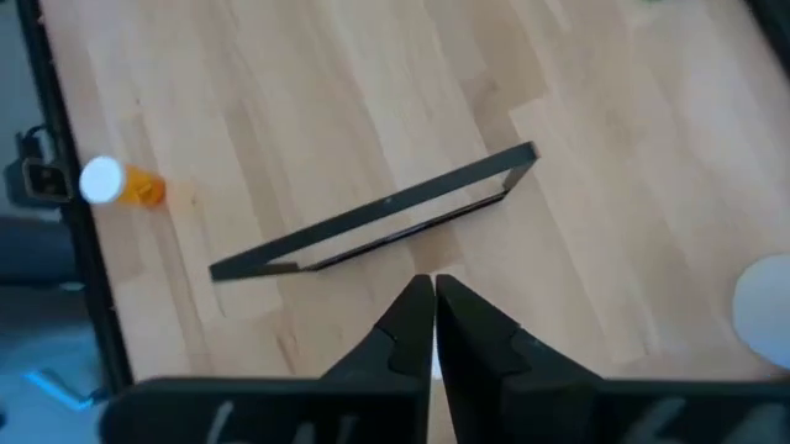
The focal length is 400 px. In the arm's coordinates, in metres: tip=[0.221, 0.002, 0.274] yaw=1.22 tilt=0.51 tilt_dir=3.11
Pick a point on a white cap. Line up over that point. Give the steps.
White cap: pixel (103, 176)
Spot straight below the gripper: (457, 277)
Offset right in the image ≈ -0.340 m
Offset up in the image ≈ 0.096 m
Image right, in the arm's axes = (cos(yaw), sin(yaw)) = (cos(1.22), sin(1.22)) = (0.344, 0.939)
Image up, in the arm's axes = (-sin(yaw), cos(yaw)) = (-0.939, 0.344)
Move = offset right × image right + offset up × image up = -0.340 × (0.344, 0.939) + 0.096 × (-0.939, 0.344) = (-0.207, -0.286) m
New position = tip + move = (0.221, 0.002) + (-0.207, -0.286) = (0.014, -0.284) m
Length of the move = √((-0.207)² + (-0.286)²) = 0.353 m
Lined up already (within 0.02 m)? 0.353 ≥ 0.02, so no
